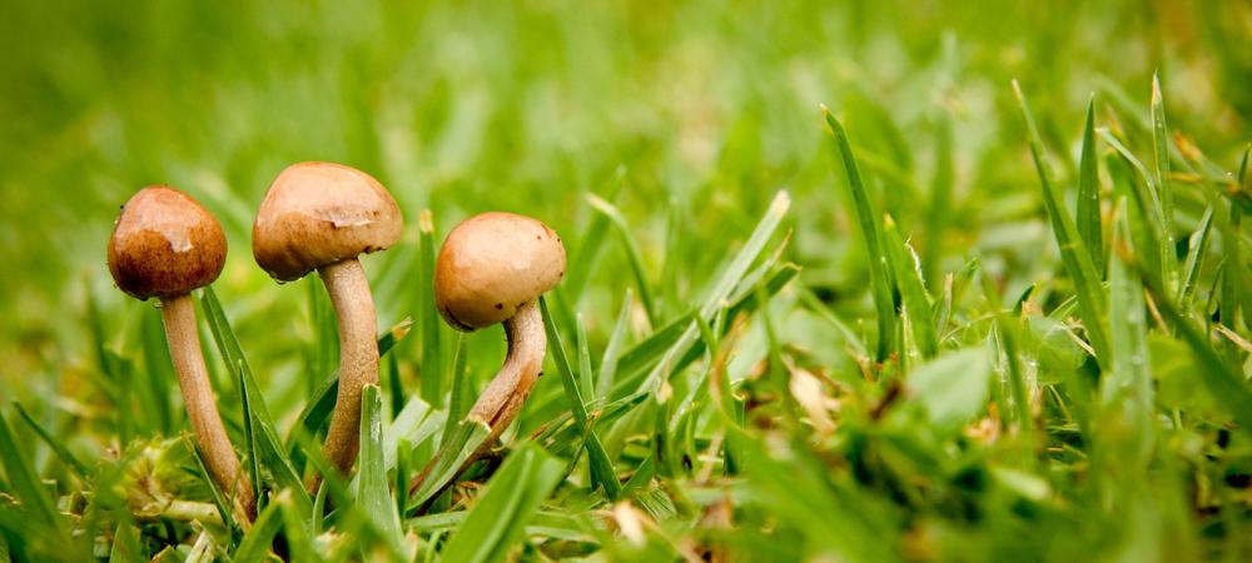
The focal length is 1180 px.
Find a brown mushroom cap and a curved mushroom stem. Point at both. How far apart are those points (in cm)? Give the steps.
Brown mushroom cap: at (322, 219), depth ≈ 16.2 cm
Curved mushroom stem: at (351, 360), depth ≈ 17.4 cm
Offset across the image ≈ 2.0 cm
Depth offset = 17.4 − 16.2 = 1.2 cm
Total distance = √(offset across the image² + depth offset²) = √(2.0² + 1.2²) = 2.3 cm
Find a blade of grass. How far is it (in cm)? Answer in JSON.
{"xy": [1071, 245], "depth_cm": 16.9}
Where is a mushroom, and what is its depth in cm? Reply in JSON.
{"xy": [169, 273], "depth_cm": 16.5}
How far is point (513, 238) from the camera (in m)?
0.165
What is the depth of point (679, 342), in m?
0.205
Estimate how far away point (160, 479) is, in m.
0.190
